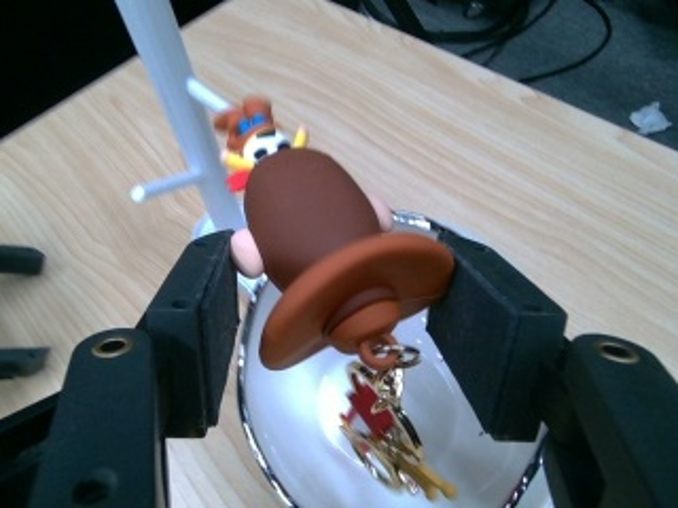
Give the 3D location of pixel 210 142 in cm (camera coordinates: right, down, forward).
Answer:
(-6.6, -5.7, 23.2)

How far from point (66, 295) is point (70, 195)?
0.096m

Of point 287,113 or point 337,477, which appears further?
point 287,113

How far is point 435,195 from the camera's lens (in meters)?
0.333

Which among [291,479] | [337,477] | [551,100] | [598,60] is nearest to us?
[291,479]

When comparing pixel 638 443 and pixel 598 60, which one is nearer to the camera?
pixel 638 443

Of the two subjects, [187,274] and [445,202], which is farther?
[445,202]

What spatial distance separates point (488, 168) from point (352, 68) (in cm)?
15.9

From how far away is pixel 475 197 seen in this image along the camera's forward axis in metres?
0.330

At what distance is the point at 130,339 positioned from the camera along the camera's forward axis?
0.068 metres

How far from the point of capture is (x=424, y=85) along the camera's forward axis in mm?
396

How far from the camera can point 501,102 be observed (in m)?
0.379

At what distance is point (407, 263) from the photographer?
89 millimetres

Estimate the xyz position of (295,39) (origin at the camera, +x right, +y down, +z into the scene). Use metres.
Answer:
(-0.043, -0.210, 0.447)

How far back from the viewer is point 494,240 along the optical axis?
31.0cm

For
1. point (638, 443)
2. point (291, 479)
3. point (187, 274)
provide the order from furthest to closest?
point (291, 479)
point (187, 274)
point (638, 443)

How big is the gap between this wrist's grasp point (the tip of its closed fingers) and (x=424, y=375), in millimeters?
151

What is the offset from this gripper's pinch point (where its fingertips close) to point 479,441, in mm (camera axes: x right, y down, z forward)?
(63, 74, 95)

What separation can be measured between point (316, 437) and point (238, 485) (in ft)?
0.181

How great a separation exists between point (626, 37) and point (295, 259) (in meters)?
1.640

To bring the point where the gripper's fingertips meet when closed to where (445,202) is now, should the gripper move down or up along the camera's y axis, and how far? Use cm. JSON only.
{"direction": "up", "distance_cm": 4.5}

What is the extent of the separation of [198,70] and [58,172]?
0.529 feet

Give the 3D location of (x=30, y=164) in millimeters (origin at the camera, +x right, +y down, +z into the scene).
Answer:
(-272, -80, 380)

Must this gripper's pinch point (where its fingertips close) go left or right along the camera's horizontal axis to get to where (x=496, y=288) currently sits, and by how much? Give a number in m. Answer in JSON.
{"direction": "right", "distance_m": 0.029}

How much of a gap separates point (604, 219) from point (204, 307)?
308 millimetres

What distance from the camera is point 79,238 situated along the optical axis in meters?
0.333

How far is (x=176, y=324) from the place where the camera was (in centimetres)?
7.3
